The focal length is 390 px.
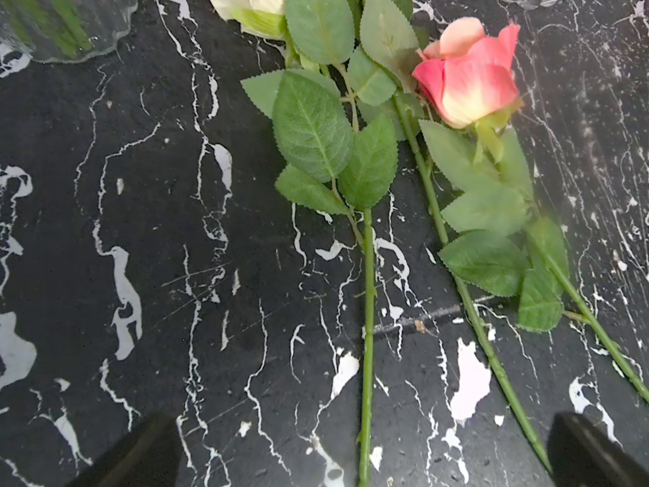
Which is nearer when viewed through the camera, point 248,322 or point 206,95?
point 248,322

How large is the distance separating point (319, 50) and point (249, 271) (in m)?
0.124

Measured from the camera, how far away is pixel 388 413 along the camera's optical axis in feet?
0.712

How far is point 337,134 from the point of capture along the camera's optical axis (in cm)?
22.0

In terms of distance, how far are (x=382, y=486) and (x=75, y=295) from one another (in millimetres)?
178

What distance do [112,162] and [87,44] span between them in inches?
2.48

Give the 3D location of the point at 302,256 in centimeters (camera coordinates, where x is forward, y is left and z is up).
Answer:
(22.8, 1.2, -0.6)

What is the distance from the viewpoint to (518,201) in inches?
9.01

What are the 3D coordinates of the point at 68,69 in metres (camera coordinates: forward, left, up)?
(0.231, 0.142, 0.092)

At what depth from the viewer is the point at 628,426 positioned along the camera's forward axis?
0.232 m

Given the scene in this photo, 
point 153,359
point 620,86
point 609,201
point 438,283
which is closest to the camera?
point 153,359

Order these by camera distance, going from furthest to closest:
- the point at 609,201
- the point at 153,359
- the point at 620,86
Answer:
1. the point at 620,86
2. the point at 609,201
3. the point at 153,359

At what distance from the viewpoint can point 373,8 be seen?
8.82 inches

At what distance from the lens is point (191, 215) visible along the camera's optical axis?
224mm

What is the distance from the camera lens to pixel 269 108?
0.219 metres

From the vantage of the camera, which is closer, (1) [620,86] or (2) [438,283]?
(2) [438,283]

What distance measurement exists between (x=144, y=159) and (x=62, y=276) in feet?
0.220

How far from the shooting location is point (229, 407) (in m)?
0.208

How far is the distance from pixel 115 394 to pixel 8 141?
0.134m

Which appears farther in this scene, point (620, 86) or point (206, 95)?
point (620, 86)

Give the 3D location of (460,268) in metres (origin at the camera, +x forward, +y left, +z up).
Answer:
(0.227, -0.081, -0.013)

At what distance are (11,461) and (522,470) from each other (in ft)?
0.817

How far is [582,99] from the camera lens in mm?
275
